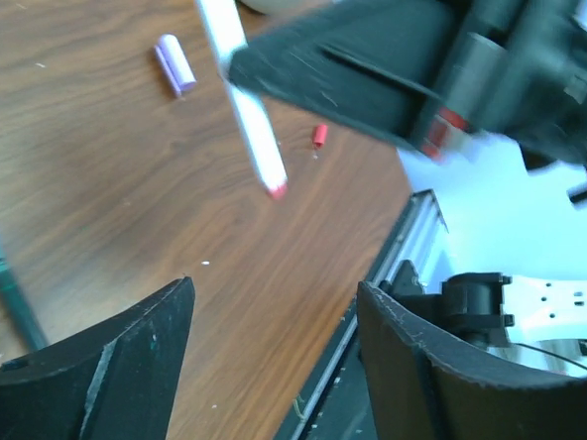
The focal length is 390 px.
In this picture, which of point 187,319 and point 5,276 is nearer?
point 187,319

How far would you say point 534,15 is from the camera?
134 mm

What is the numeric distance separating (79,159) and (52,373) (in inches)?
8.80

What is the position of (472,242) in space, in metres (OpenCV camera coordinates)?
(0.347, 0.043, 0.744)

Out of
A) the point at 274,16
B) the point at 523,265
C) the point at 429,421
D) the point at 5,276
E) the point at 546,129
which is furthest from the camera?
the point at 523,265

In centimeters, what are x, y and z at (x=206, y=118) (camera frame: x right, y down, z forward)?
(-7.7, -9.0, 34.4)

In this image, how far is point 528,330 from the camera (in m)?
0.40

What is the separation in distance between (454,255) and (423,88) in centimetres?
69.9

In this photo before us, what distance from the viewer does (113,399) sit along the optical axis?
0.270 feet

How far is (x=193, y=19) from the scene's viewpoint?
0.35 meters

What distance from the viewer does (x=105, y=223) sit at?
0.848 ft

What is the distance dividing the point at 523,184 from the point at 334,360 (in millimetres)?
460

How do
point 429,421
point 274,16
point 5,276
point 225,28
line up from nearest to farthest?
point 429,421 < point 225,28 < point 5,276 < point 274,16

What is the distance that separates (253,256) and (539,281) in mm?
311

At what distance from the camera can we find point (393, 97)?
0.496 ft

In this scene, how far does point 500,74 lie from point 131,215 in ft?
0.78

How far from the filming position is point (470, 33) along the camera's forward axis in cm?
13.7

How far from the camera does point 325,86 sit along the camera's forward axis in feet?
0.48

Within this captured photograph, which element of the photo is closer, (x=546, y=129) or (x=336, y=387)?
(x=546, y=129)

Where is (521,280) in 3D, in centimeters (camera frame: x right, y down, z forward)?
(25.2, 6.8, 42.3)

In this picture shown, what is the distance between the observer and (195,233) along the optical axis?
313 millimetres

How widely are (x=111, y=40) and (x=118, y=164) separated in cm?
9.6

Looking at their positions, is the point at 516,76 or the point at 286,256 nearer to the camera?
the point at 516,76
